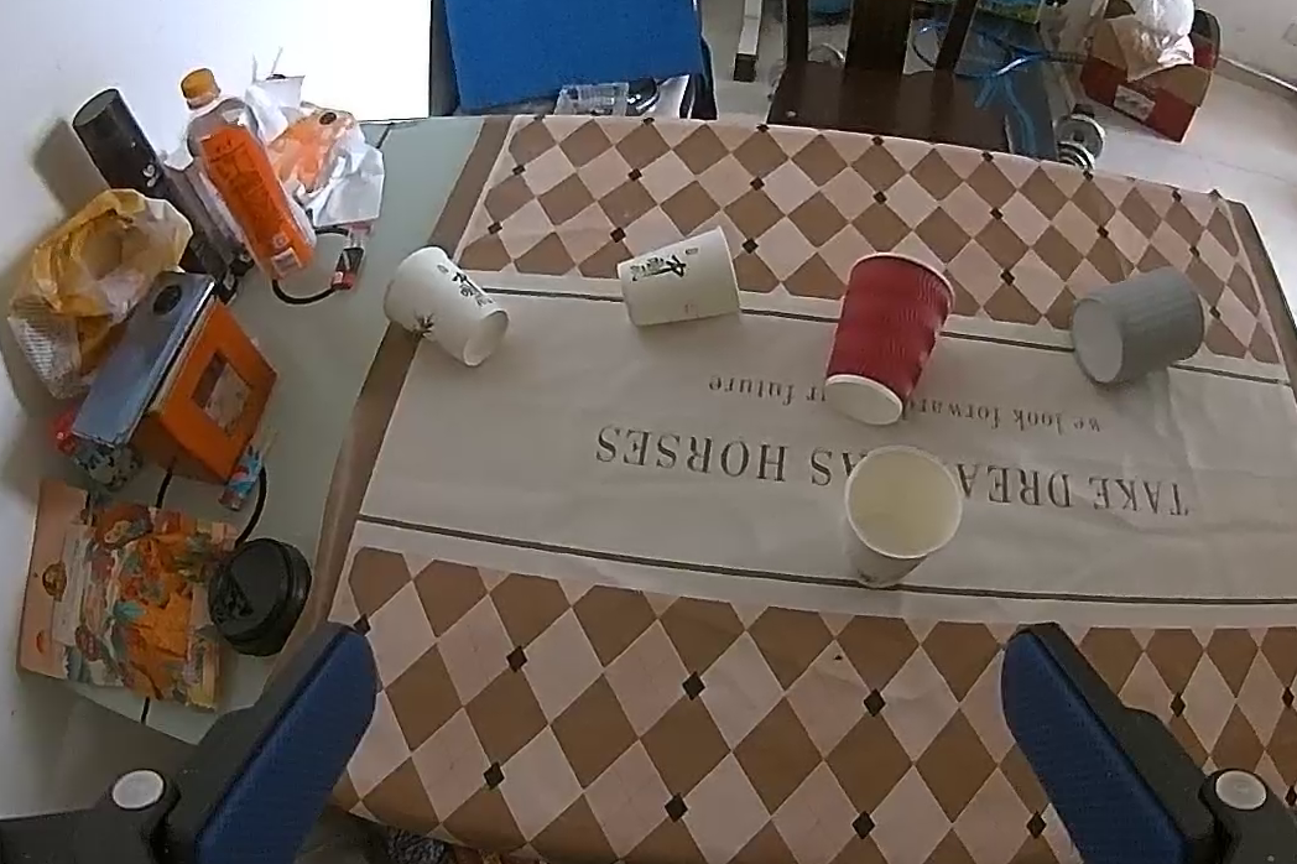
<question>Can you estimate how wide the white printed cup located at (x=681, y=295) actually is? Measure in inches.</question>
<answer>2.4 inches</answer>
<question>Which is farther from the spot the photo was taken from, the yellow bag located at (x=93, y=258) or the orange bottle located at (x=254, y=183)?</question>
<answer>The orange bottle</answer>
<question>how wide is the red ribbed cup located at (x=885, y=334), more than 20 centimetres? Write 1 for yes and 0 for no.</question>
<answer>0</answer>
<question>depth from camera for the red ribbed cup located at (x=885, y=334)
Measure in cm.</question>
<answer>54.3 centimetres</answer>
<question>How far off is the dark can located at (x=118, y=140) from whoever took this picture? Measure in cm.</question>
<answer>48.3 centimetres</answer>
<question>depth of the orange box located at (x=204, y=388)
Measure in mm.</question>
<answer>519 millimetres</answer>
